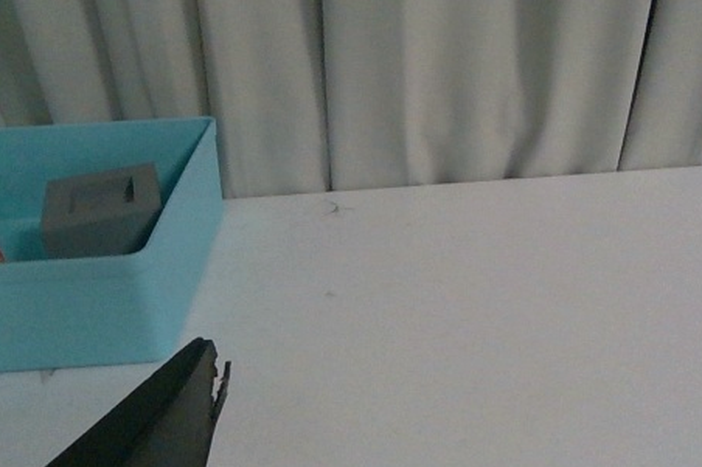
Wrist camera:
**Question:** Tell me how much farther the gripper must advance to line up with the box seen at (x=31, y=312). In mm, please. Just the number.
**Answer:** 248

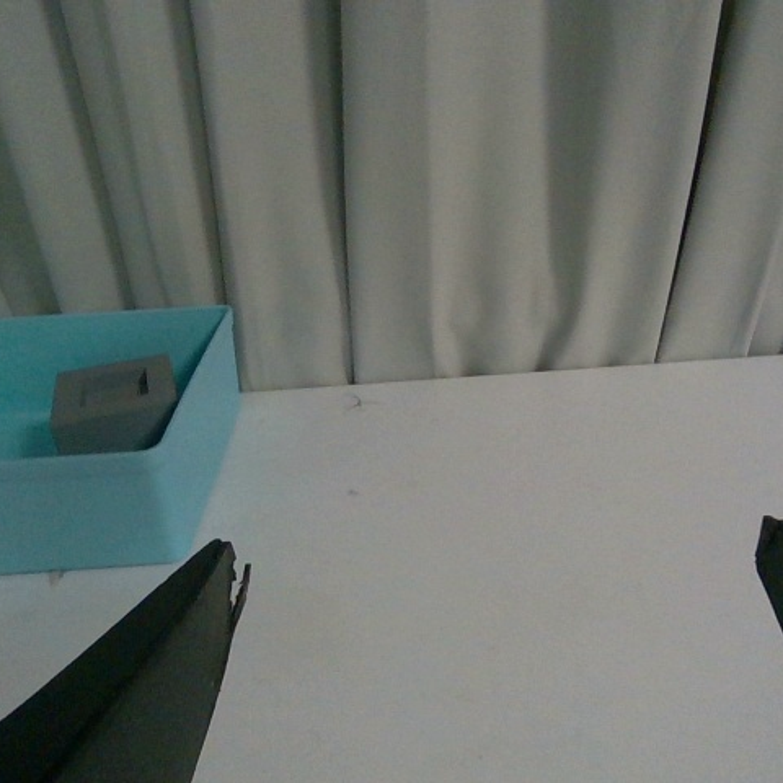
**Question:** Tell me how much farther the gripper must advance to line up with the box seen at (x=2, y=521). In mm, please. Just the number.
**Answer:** 248

